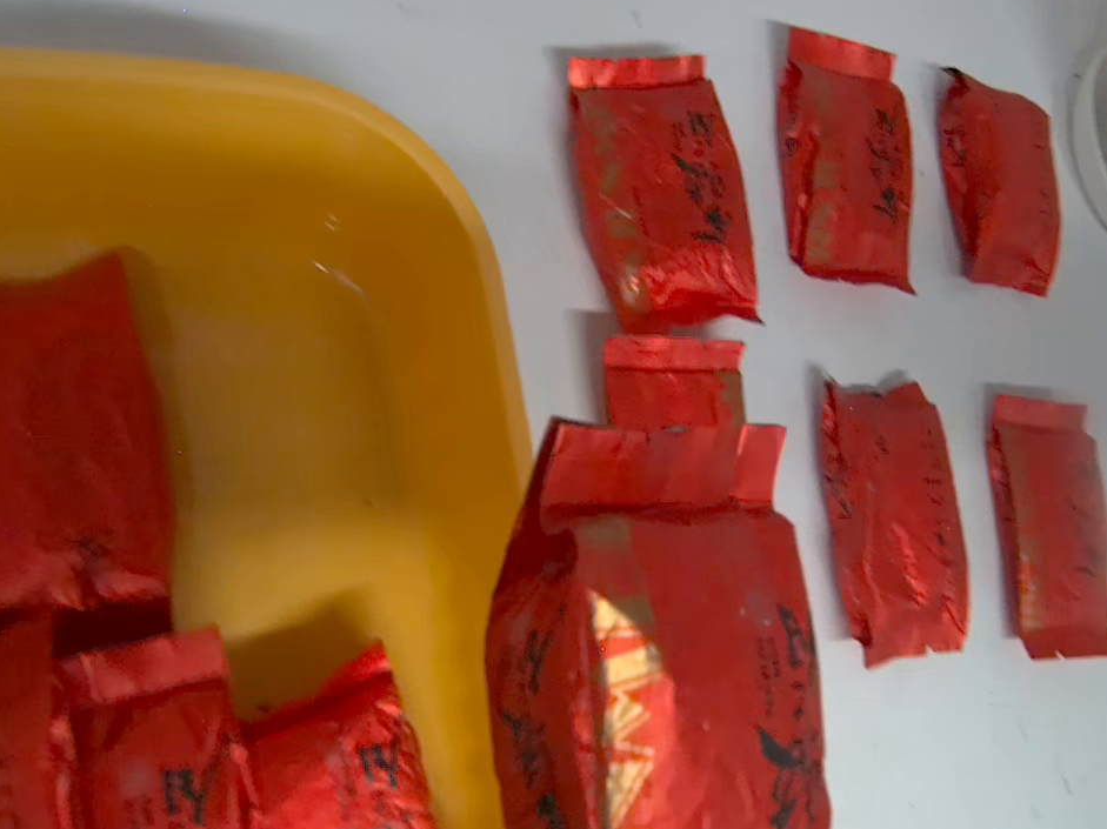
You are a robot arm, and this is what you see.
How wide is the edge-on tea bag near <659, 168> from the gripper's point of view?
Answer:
61 mm
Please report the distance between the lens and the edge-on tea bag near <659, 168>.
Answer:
277 mm
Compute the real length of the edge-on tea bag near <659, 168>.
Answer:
94 mm
